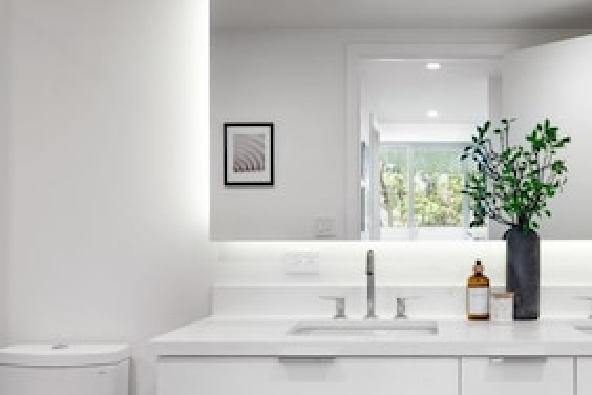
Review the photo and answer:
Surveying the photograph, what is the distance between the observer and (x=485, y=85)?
7.66ft

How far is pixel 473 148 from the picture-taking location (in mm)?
2322

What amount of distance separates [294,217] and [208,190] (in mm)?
316

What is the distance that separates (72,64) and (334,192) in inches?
40.3

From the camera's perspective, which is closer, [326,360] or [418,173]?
[326,360]

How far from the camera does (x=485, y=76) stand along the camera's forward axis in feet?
7.67

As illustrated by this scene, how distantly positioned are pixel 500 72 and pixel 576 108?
28cm

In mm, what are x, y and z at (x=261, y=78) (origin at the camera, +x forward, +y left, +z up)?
(2414, 112, 406)

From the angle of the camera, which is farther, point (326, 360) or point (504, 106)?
point (504, 106)

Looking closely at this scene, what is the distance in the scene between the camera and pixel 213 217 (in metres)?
2.40

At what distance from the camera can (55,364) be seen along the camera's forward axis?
7.32 feet

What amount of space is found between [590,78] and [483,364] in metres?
1.14

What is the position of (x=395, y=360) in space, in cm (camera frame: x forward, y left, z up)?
(172, -26, -42)

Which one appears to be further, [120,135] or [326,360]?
[120,135]

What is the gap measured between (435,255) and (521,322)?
0.39 m

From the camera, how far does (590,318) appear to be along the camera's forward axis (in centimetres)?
218

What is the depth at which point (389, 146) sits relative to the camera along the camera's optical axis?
7.74ft

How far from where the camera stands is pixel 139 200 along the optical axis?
8.06 ft

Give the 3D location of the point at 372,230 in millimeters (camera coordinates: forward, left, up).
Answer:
(2381, -275, -117)

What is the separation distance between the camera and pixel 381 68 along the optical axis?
2394 mm

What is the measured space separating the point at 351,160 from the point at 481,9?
684 mm
